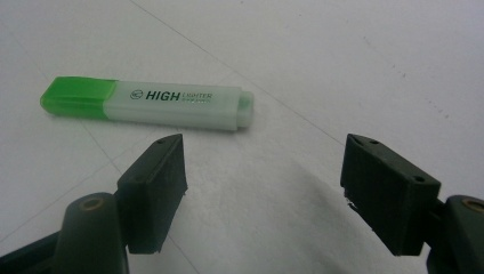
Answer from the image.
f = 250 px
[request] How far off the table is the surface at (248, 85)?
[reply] ~0mm
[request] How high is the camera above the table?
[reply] ~119mm
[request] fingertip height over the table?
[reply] ~20mm
